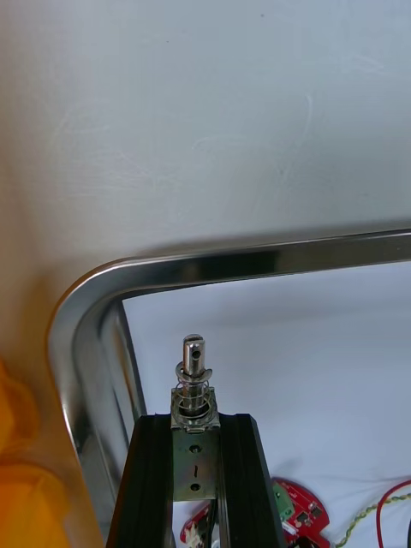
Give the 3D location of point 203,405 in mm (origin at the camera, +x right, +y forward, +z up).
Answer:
(2, 95, -39)

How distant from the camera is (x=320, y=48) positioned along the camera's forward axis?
0.122 meters

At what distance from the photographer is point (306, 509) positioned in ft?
0.642

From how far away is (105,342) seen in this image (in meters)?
0.141

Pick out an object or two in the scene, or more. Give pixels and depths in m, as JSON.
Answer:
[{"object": "metal tray", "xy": [257, 255], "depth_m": 0.113}]

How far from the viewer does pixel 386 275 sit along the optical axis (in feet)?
0.496

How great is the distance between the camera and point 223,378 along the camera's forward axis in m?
0.165

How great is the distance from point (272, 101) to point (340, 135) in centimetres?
3.0

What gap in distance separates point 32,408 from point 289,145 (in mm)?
171

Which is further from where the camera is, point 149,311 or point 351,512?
point 351,512

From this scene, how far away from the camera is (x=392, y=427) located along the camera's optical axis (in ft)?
0.594

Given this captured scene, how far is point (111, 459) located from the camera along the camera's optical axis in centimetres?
14.8

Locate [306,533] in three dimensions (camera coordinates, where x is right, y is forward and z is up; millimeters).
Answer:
(66, 200, -162)

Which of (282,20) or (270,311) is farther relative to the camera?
(270,311)

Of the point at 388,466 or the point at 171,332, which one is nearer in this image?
the point at 171,332

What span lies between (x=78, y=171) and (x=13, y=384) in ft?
0.350

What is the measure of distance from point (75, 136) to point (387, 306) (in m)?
0.154

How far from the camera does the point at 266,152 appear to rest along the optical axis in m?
0.133
